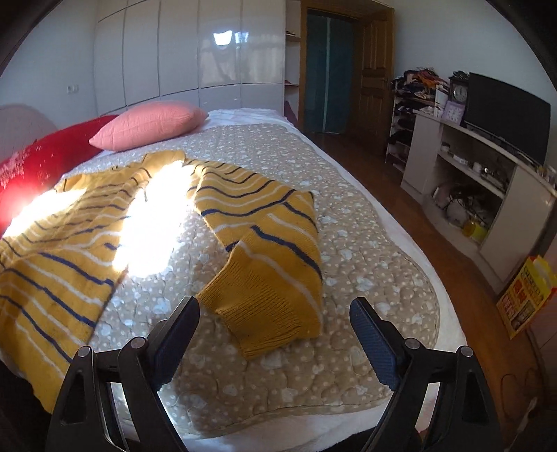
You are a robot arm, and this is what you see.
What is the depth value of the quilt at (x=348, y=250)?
0.203 m
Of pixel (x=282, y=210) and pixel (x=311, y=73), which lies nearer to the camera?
Pixel (x=282, y=210)
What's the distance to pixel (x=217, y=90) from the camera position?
1.693 m
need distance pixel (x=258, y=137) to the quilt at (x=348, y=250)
0.461 m
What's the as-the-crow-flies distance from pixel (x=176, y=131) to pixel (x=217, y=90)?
1.590 m
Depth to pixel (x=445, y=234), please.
1.052 m
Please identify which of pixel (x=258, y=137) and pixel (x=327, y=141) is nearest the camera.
Pixel (x=258, y=137)
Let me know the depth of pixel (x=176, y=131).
0.598 m
